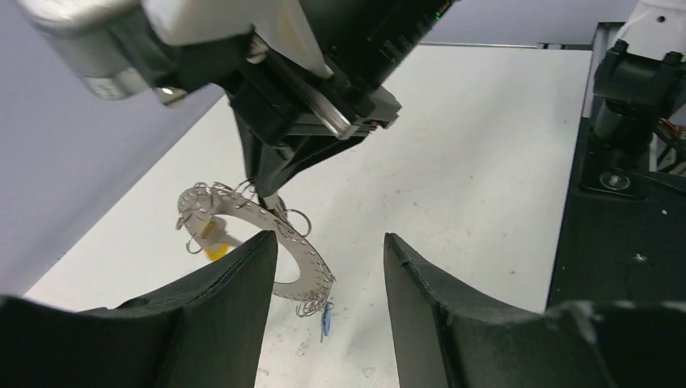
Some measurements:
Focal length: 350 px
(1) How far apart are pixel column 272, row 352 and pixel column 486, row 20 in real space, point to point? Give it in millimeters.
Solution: I'd say 736 millimeters.
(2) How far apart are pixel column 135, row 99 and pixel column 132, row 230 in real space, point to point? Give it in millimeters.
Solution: I'd say 268 millimeters.
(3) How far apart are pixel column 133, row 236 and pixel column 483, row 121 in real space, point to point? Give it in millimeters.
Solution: I'd say 605 millimeters.
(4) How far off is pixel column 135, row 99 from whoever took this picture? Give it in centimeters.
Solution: Roughly 67.7 centimeters.
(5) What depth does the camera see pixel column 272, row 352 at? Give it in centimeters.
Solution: Looks like 40.4 centimeters.
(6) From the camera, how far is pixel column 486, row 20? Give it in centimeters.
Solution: About 71.7 centimeters from the camera.
